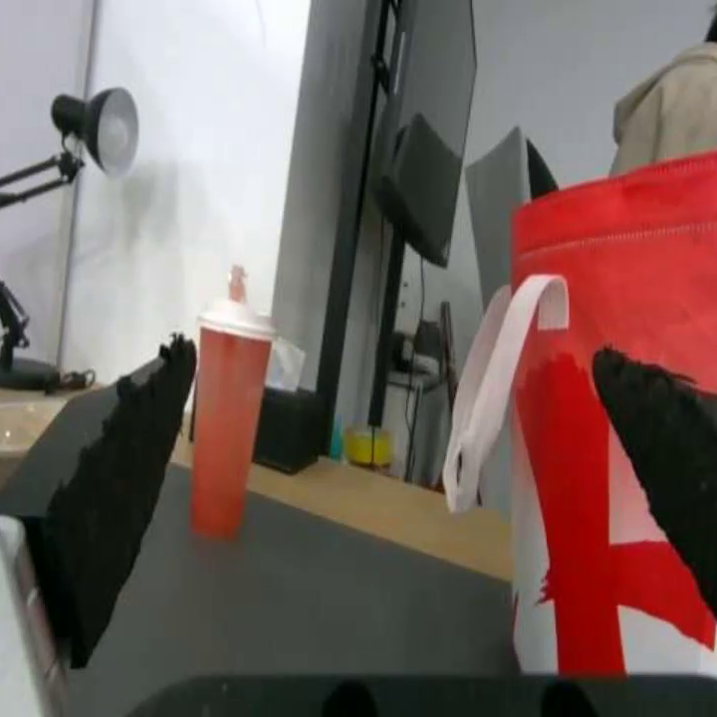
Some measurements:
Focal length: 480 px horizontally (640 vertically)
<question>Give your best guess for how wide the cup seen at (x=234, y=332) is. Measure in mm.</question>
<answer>65 mm</answer>
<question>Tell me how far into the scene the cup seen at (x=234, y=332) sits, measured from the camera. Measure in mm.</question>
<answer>503 mm</answer>
